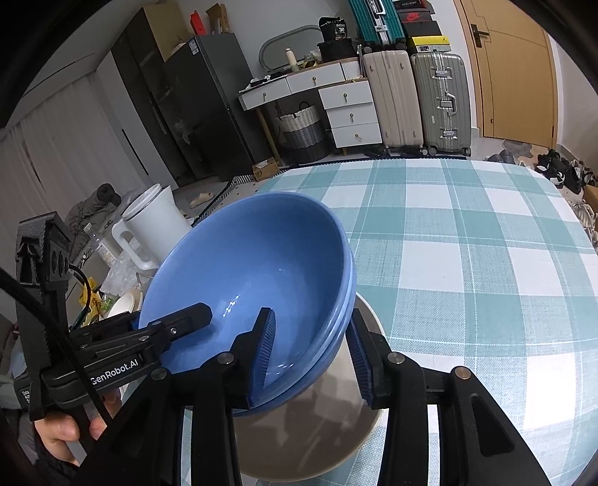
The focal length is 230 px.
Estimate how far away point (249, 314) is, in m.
0.197
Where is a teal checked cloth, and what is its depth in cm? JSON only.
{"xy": [476, 264], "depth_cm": 25.0}
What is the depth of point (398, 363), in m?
0.070
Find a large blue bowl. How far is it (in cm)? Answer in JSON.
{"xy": [277, 250], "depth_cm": 20.6}
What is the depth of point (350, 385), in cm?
18.0
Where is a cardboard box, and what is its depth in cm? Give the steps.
Pixel: (264, 169)
Endpoints: (253, 174), (277, 165)
Apparent size = √((277 - 253)² + (174 - 165)²) = 26 px
Actual size ≈ 23.4 cm
Distance = focal length × actual size / apparent size = 230 × 23.4 / 26 = 207.0 cm
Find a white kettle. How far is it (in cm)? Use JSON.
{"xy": [152, 218], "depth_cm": 49.7}
